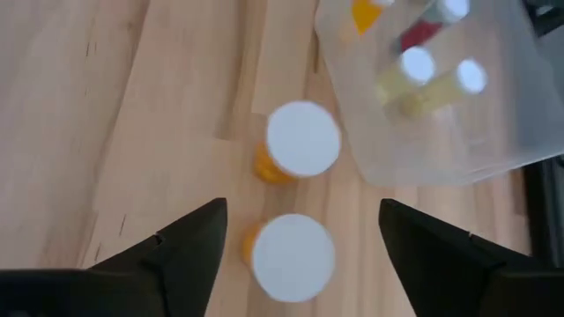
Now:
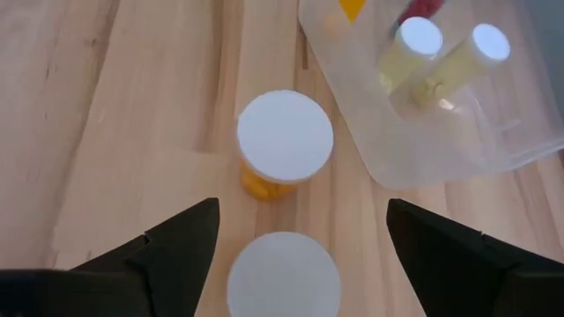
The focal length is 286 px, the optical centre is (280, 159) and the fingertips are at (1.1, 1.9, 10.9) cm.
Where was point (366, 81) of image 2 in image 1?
[366, 90]
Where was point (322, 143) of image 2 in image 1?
[330, 148]
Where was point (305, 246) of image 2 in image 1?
[309, 228]
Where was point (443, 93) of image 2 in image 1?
[428, 109]
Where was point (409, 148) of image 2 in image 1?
[395, 157]
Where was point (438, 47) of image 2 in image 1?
[429, 75]
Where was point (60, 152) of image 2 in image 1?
[99, 128]
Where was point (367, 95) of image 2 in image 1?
[366, 103]
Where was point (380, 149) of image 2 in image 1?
[371, 152]
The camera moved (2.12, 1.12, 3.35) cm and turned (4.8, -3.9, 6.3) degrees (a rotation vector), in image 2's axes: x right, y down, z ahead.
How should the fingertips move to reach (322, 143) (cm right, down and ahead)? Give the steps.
Same point in image 1: (330, 148)
Lens distortion: small
Without the rotation = (330, 148) rotated by (-4.8, 3.9, -6.3) degrees = (350, 165)
Parallax in x = 350 − 322 = 28 px
Pixels from centre = 350 − 280 = 70 px
Depth = (focal length × move right − pixels from centre × move ahead) ÷ parallax = (286 × 2.12 − 70 × 3.35) ÷ 28 = (606.32 − 234.5) ÷ 28 = 371.82 ÷ 28 = 13.3 cm
Right of the camera = (x − centre x) × depth ÷ focal length = (322 − 280) × 13.3 ÷ 286 = 2.0 cm
Down from the camera = (y − centre y) × depth ÷ focal length = (143 − 159) × 13.3 ÷ 286 = -0.7 cm
Offset = (right, down, depth) − fingertips = (2.0, -0.7, 13.3) − (1.1, 1.9, 10.9) = (0.9, -2.6, 2.4) cm
Between the fingers? no
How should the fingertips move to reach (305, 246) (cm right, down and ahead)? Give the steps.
Same point in image 1: (309, 228)
Lens distortion: small
Without the rotation = (309, 228) rotated by (-4.8, 3.9, -6.3) degrees = (339, 250)
Parallax in x = 339 − 305 = 34 px
Pixels from centre = 339 − 280 = 59 px
Depth = (focal length × move right − pixels from centre × move ahead) ÷ parallax = (286 × 2.12 − 59 × 3.35) ÷ 34 = (606.32 − 197.65) ÷ 34 = 408.67 ÷ 34 = 12.0 cm
Right of the camera = (x − centre x) × depth ÷ focal length = (305 − 280) × 12.0 ÷ 286 = 1.0 cm
Down from the camera = (y − centre y) × depth ÷ focal length = (246 − 159) × 12.0 ÷ 286 = 3.7 cm
Offset = (right, down, depth) − fingertips = (1.0, 3.7, 12.0) − (1.1, 1.9, 10.9) = (-0.1, 1.8, 1.1) cm
Between the fingers? no
